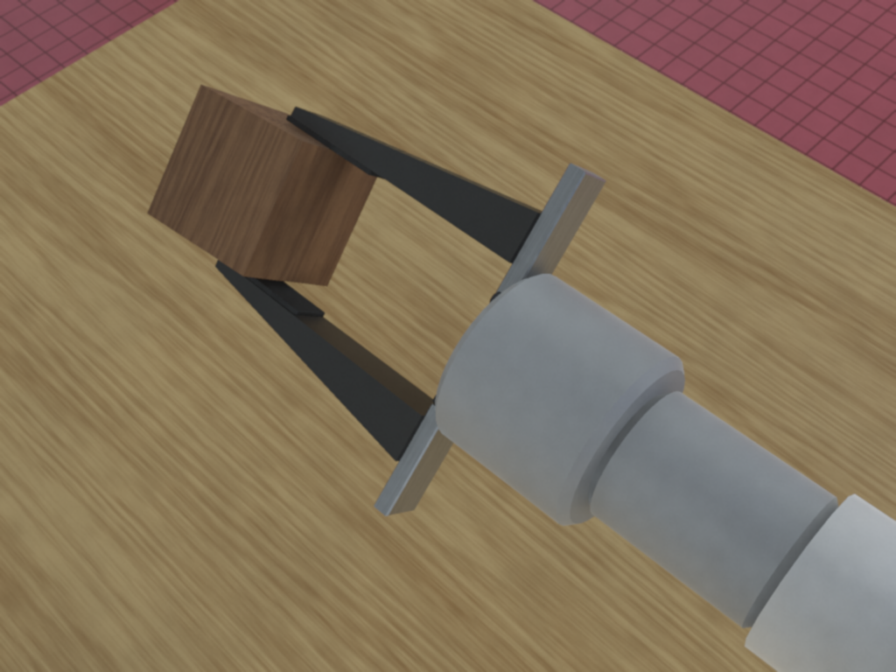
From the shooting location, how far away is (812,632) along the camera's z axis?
0.904ft

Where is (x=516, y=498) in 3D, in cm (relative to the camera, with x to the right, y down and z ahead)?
(2.5, 6.0, 42.0)

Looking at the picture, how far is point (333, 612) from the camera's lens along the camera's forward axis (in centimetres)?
39.6

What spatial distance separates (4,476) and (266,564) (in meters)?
0.110

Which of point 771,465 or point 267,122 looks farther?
point 267,122

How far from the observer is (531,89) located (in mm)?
550

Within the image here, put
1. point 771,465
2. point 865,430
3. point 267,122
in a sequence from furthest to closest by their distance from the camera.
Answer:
point 865,430, point 267,122, point 771,465

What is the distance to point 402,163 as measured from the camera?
0.352 m

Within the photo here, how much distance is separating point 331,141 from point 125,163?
0.201 meters

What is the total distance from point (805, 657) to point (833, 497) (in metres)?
0.043

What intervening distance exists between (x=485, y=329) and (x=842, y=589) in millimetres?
113

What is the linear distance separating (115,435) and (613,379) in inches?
8.81

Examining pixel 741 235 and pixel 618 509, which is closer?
pixel 618 509

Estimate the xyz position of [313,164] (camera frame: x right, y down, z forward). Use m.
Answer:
(-0.043, -0.054, 0.363)

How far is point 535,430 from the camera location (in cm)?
30.7

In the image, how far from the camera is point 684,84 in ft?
5.653

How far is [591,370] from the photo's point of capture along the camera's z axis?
30.5cm

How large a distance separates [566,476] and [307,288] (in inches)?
8.24

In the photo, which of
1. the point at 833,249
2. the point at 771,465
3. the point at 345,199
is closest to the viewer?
the point at 771,465

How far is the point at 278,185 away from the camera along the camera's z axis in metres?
0.357

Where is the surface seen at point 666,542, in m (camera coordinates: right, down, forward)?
(0.057, 0.054, 0.299)

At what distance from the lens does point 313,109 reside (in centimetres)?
54.8

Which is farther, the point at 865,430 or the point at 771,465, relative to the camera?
the point at 865,430
